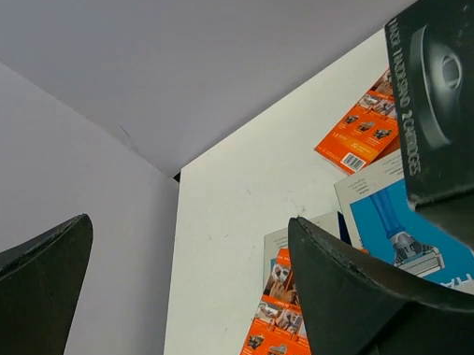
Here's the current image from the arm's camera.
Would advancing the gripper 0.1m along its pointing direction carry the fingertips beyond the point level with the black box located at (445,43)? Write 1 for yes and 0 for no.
1
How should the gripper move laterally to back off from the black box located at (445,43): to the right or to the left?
left
